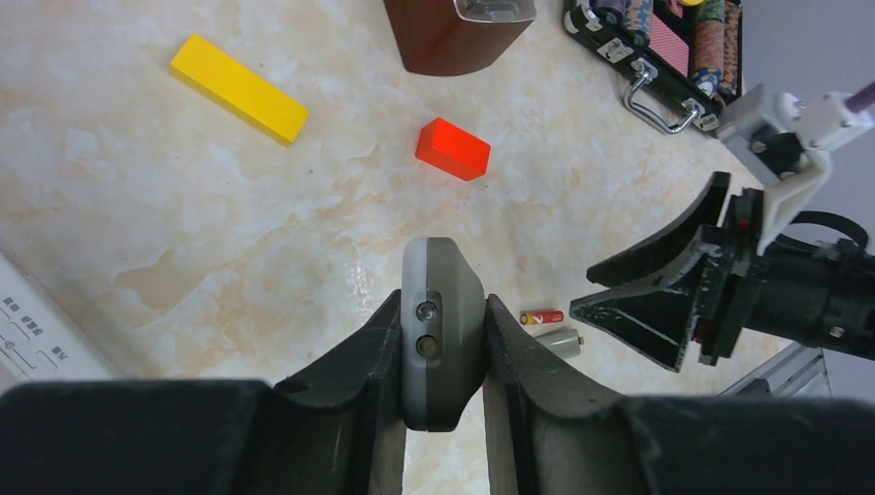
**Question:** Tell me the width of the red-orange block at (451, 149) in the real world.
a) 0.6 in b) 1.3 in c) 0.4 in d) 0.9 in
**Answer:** b

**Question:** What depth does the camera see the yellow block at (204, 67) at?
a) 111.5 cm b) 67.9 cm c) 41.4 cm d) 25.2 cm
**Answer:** d

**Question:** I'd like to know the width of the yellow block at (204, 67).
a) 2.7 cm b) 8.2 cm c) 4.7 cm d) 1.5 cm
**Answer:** a

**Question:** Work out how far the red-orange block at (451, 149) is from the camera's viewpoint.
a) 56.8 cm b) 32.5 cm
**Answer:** b

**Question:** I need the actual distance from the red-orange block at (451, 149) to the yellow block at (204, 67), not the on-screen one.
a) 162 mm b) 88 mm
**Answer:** a

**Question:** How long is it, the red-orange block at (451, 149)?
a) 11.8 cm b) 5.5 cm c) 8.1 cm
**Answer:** b

